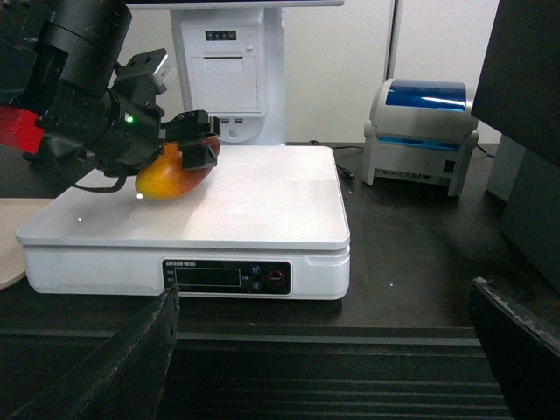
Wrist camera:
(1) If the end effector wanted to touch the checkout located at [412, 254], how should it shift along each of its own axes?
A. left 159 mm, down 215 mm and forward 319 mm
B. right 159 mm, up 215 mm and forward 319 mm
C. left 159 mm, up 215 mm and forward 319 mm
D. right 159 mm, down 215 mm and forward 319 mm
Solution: D
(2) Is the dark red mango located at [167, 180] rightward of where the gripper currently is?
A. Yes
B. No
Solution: B
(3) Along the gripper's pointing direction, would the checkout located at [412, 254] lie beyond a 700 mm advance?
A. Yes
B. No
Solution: B
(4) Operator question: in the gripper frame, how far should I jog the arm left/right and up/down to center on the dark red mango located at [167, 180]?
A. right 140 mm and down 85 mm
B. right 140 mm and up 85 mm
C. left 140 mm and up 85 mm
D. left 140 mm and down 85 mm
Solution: D
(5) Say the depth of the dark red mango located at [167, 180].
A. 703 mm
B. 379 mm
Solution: B
